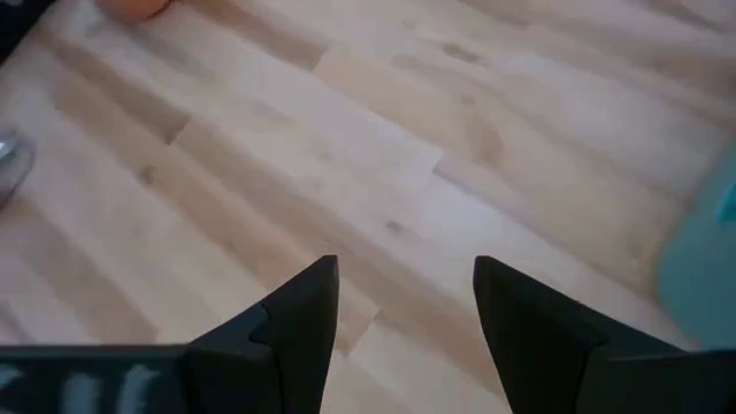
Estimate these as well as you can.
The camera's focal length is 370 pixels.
<question>Measure the sideways offset of the teal bin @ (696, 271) from the jaws. A rough figure will do.</question>
<answer>17cm right</answer>
<question>How much approach distance remains between the fingertips and the teal bin? A rough figure will do.</question>
<answer>approx. 9cm</answer>
